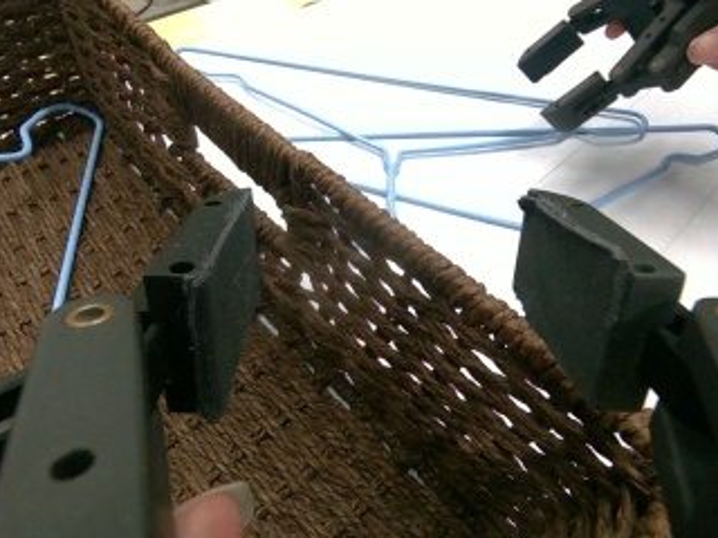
**Camera distance of point [66, 301]? I need it in centimetres.**
25.0 cm.

**Estimate depth: point [638, 124]. I need it in centimetres.**
40.0 cm.

**For this image, determine the depth of point [447, 205]. I need it in centimetres.**
32.4 cm.

